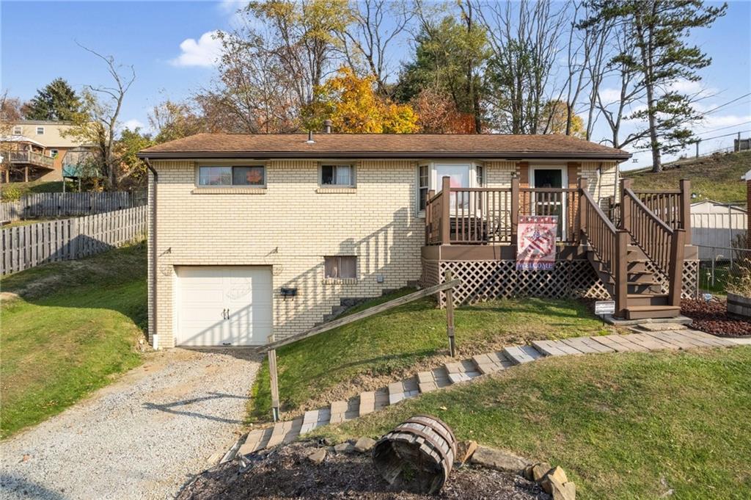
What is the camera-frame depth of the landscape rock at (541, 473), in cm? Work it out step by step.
Edges: (530, 469), (551, 469)
Actual size across the line of sight ≈ 17.2 cm
Size in the image = 551 − 530 = 21 px
Focal length ≈ 460 px
Distance = focal length × actual size / size in the image = 460 × 17.2 / 21 = 376.8 cm
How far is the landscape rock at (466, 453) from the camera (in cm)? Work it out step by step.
Edges: (461, 441), (461, 466)
Actual size across the line of sight ≈ 21.4 cm
Size in the image = 466 − 441 = 25 px
Distance = focal length × actual size / size in the image = 460 × 21.4 / 25 = 393.8 cm
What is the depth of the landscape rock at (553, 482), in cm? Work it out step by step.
Edges: (557, 466), (557, 498)
Actual size across the line of sight ≈ 24.6 cm
Size in the image = 498 − 466 = 32 px
Distance = focal length × actual size / size in the image = 460 × 24.6 / 32 = 353.6 cm
